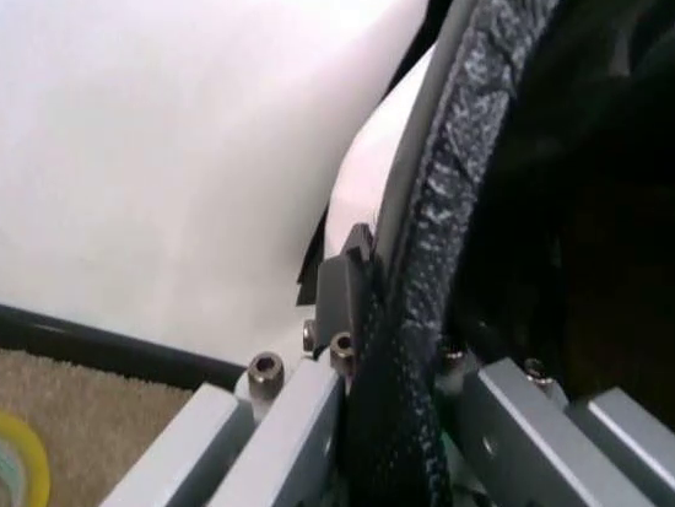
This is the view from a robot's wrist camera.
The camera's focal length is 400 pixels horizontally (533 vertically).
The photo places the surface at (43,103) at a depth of 293 mm.
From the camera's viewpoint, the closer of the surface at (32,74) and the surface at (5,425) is the surface at (32,74).
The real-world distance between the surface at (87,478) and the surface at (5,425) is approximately 88 mm.
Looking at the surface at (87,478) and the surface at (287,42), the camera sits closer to the surface at (287,42).
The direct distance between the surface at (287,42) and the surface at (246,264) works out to 186 mm.
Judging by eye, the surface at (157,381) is 495 mm from the camera.
